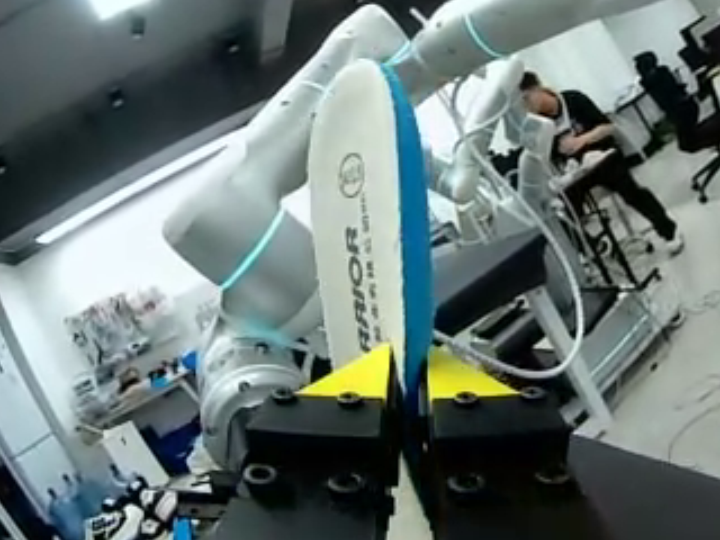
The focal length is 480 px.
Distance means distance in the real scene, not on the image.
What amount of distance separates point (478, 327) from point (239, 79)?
347.2cm

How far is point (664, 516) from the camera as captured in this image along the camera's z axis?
0.233 metres

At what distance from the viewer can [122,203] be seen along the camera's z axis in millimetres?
4507

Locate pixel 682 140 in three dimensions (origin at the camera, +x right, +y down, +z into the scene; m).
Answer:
(2.326, -0.847, 2.766)

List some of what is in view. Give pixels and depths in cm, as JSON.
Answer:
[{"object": "insole", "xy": [370, 212], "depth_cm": 12.7}]

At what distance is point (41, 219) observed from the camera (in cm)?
394.7

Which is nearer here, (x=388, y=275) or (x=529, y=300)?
(x=388, y=275)

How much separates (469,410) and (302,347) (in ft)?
1.062

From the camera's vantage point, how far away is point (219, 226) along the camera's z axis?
15.60 inches

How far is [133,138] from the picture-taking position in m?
4.147

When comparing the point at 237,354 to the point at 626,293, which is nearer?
the point at 237,354

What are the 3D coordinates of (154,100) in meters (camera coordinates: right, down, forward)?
(-2.067, -1.565, 4.153)

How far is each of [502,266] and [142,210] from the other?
4.202 m

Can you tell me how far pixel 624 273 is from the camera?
2121 mm

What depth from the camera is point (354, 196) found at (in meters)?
0.135

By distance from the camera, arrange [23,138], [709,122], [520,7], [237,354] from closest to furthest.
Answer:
[237,354]
[520,7]
[709,122]
[23,138]

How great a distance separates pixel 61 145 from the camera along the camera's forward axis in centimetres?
394.4

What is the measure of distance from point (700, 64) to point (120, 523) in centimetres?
606.6
